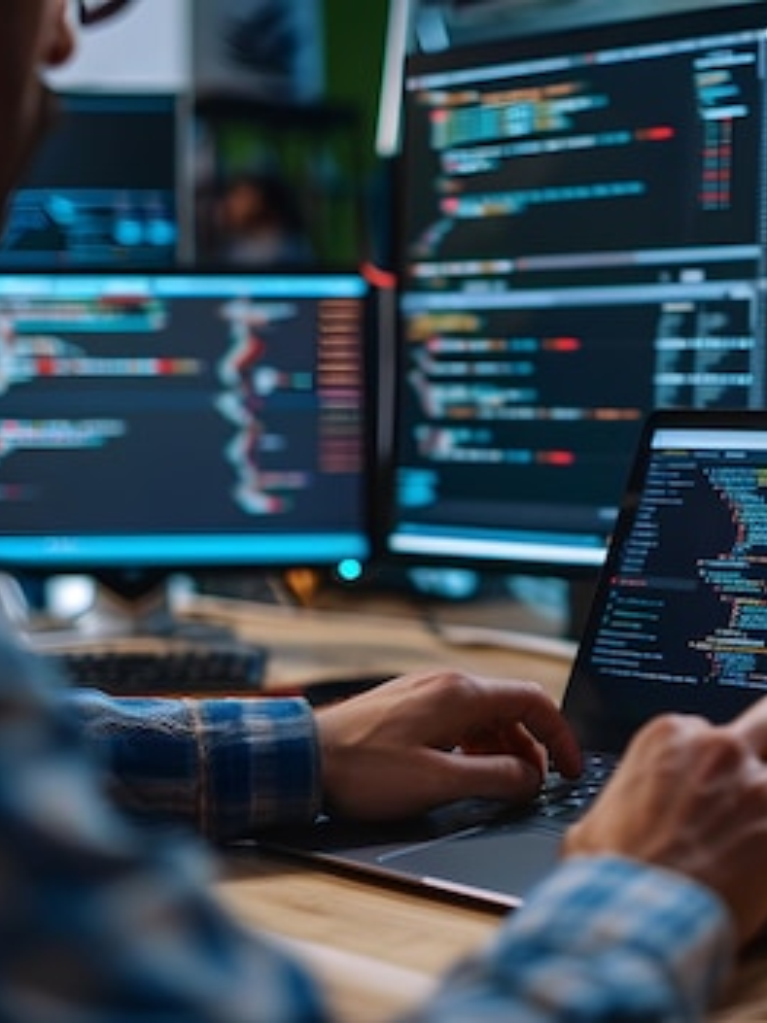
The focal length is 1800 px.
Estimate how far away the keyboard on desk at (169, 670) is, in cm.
155.2
